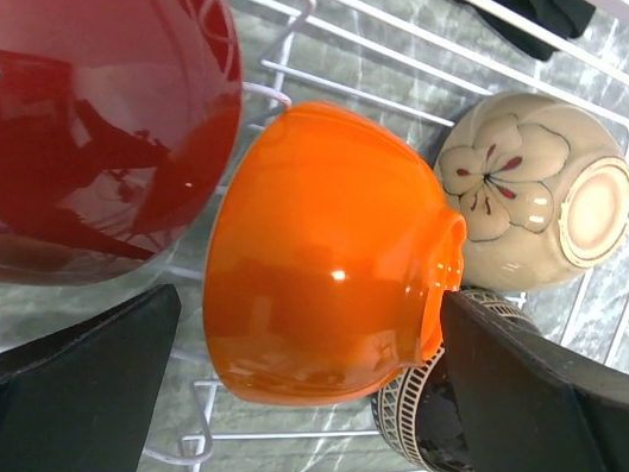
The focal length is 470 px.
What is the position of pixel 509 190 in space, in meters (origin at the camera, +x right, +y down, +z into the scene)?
(0.089, -0.021, 0.210)

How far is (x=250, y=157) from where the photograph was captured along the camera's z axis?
0.141m

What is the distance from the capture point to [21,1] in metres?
0.085

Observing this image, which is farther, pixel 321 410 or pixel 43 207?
pixel 321 410

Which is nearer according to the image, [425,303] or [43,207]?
[43,207]

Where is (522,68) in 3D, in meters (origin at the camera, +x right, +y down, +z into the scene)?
(0.126, -0.101, 0.278)

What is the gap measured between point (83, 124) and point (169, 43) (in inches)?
1.07

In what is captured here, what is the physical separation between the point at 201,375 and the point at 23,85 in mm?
189

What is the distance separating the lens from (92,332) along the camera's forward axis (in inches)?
4.04

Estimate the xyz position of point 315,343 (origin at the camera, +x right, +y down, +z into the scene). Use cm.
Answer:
(0.0, 3.2, 13.8)

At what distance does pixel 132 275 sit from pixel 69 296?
2.9cm

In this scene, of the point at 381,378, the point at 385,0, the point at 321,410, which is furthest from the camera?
the point at 321,410

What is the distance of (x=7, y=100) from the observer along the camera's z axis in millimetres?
90

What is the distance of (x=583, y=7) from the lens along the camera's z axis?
26.3 cm

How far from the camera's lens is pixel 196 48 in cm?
11.7

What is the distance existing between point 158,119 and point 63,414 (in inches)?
2.59

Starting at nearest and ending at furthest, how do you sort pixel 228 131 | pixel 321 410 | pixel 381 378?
pixel 228 131 < pixel 381 378 < pixel 321 410

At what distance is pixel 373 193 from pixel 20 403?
0.327 ft

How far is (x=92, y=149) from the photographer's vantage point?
0.340ft

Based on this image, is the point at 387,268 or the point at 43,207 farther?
the point at 387,268

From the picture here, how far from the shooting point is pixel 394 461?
317mm

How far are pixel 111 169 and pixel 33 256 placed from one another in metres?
0.032

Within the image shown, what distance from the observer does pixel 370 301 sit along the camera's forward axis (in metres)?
0.136
